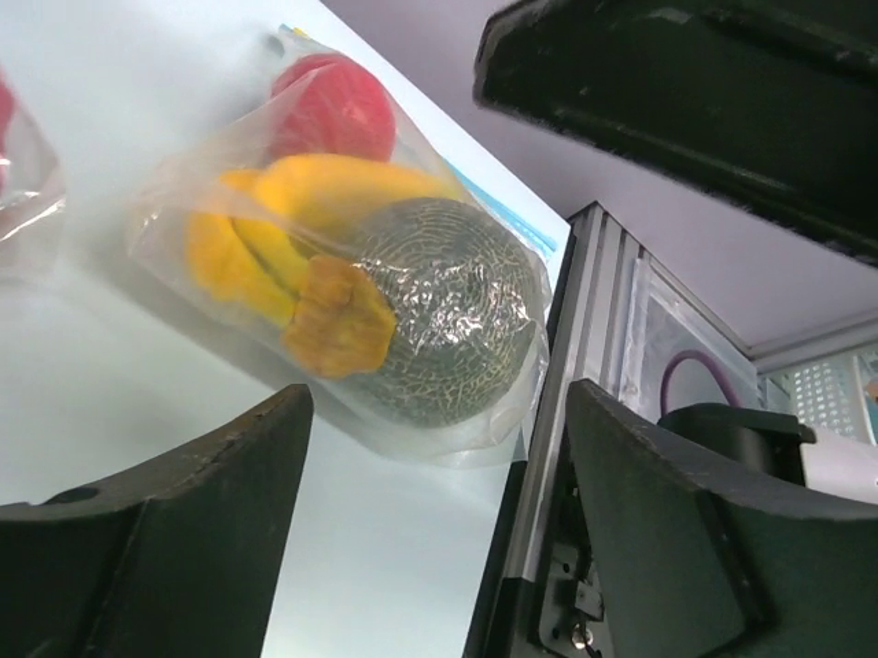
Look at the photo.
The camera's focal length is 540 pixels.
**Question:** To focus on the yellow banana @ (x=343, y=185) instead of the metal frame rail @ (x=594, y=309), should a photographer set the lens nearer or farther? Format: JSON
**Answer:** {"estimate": "nearer"}

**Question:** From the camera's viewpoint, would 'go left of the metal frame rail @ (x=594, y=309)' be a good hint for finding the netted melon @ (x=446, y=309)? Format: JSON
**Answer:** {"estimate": "yes"}

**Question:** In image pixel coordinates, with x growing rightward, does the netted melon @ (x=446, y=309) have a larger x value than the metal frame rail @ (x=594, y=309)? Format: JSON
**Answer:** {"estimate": "no"}

